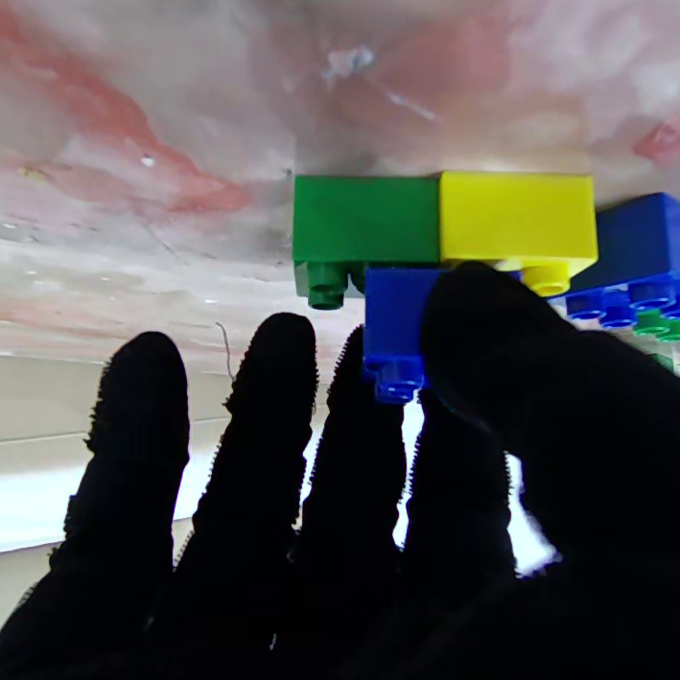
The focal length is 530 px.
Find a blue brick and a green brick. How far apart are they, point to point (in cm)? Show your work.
Blue brick: at (398, 286), depth ≈ 10.9 cm
Green brick: at (363, 217), depth ≈ 11.4 cm
Offset across the image ≈ 1.7 cm
Depth offset = 11.4 − 10.9 = 0.5 cm
Straight-line distance = √(offset across the image² + depth offset²) = √(1.7² + 0.5²) = 1.8 cm
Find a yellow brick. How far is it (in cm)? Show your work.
Position in the image: (517, 217)
Edges: (440, 231), (594, 236)
Apparent span = √((594 − 440)² + (236 − 231)²) = 154 px
Real span ≈ 3.3 cm
Distance from the camera = focal length × real span ÷ apparent span = 530 × 3.3 ÷ 154 = 11.4 cm
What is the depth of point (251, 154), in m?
0.108
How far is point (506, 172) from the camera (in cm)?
11.2
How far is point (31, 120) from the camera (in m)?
0.098
